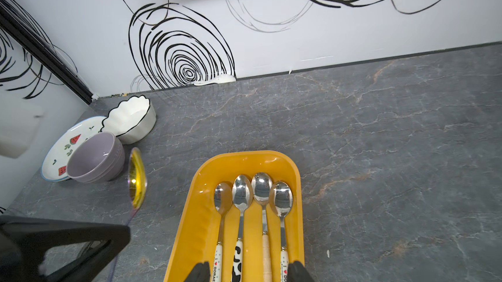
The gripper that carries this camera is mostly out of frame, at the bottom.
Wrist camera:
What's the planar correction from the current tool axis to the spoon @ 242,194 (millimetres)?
left 10 mm; down 100 mm

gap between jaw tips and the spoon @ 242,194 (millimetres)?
around 222 mm

